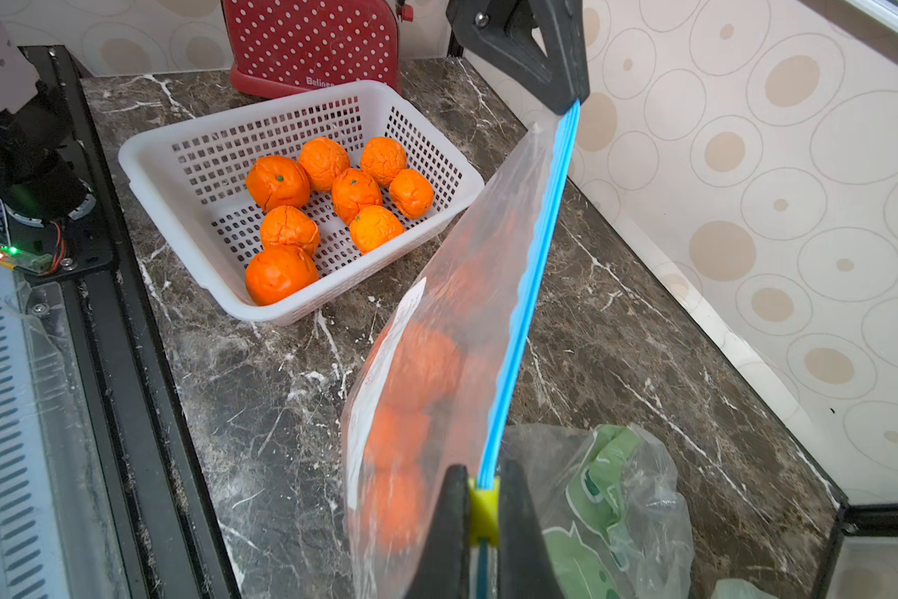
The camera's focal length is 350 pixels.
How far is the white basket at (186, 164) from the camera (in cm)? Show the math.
True size ≈ 36.0 cm
Edge pixels: (176, 253), (412, 106)
Size in the image = √((412 - 176)² + (253 - 106)²) = 278 px
Depth = focal length × true size / size in the image = 350 × 36.0 / 278 = 45.3 cm
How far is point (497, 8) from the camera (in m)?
0.178
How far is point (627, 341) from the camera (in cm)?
57.7
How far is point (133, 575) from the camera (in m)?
0.290
